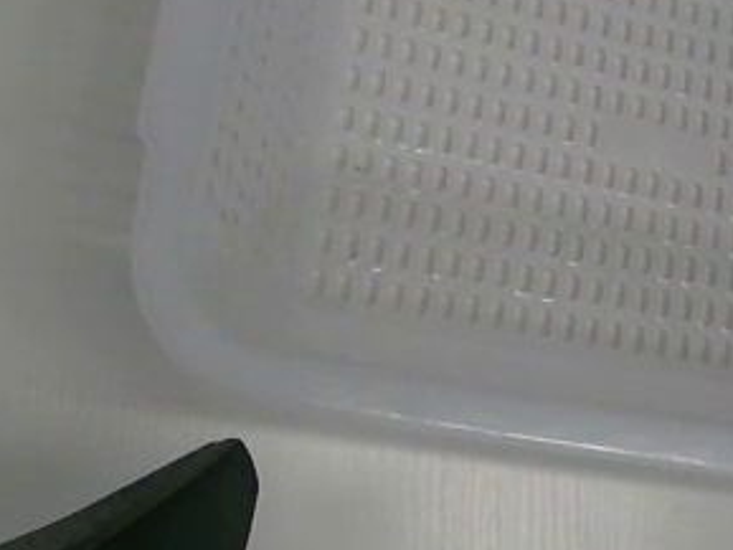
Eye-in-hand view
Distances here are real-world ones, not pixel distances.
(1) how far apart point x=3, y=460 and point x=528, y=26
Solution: 246 mm
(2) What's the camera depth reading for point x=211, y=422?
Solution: 356 mm
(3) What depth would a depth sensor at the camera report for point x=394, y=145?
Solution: 379 mm
